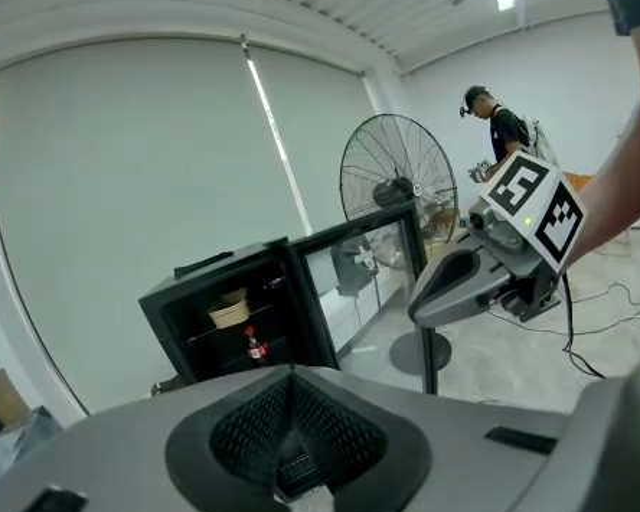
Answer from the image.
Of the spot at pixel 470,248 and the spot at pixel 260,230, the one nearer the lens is the spot at pixel 470,248.
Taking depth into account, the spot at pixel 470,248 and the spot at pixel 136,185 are 1375 millimeters apart.
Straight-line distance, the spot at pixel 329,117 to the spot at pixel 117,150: 1820 millimeters.
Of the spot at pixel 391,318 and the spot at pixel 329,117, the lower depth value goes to the spot at pixel 391,318.
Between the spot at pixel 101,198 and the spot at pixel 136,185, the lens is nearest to the spot at pixel 101,198.
